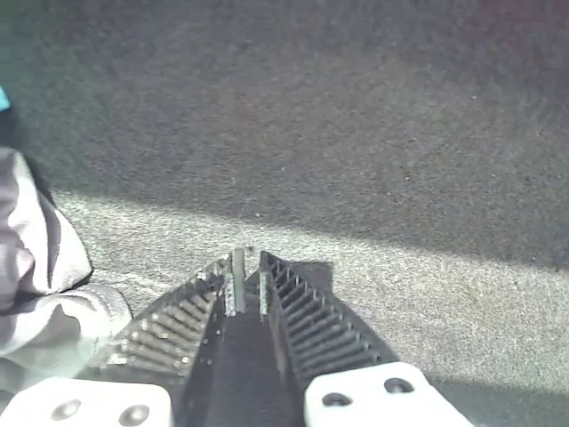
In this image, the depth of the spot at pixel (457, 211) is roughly 19.7 centimeters.
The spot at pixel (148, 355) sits 8.6 centimeters from the camera.
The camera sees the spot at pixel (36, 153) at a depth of 17.4 centimeters.
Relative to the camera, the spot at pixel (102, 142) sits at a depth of 17.6 centimeters.
